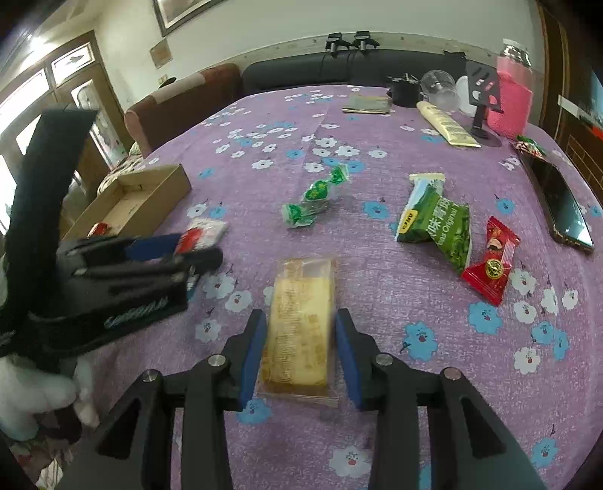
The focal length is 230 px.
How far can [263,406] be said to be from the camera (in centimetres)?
10.2

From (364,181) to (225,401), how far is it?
202mm

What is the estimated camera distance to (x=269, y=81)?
1218 mm

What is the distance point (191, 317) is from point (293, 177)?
16.3 cm

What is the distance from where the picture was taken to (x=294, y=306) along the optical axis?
0.122 m

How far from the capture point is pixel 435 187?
6.39 inches

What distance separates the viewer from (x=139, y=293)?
7.9cm

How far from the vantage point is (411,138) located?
24.9cm

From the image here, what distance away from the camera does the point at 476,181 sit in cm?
17.7

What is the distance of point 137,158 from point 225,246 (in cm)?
253.0

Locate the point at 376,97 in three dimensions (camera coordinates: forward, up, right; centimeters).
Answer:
(37.5, 32.3, 15.5)

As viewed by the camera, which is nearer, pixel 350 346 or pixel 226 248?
pixel 350 346

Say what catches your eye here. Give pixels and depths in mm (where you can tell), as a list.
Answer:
- green bag (441, 222): 123 mm
- clear-wrapped yellow cake bar (302, 324)
- red packet (492, 260): 107 mm
- green candies (315, 200): 180 mm
- box (151, 196): 205 mm

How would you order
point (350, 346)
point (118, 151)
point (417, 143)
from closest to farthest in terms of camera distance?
point (350, 346) < point (417, 143) < point (118, 151)

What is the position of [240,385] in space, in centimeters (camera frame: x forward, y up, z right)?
(6.7, -4.3, -2.0)

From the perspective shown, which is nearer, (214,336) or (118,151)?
(214,336)

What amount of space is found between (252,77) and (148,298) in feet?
5.665

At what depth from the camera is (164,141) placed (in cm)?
109.7
